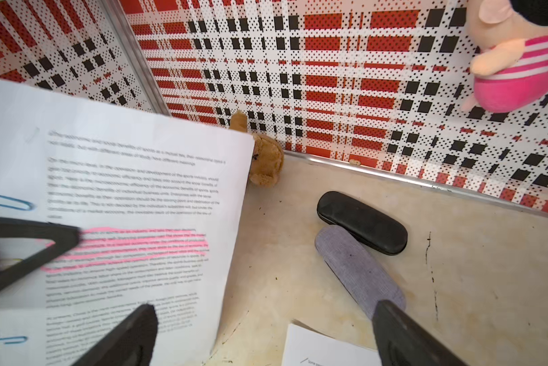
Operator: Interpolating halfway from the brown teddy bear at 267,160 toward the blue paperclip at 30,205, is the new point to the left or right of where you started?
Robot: Left.
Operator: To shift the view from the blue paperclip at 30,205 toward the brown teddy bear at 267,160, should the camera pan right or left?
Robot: Right.
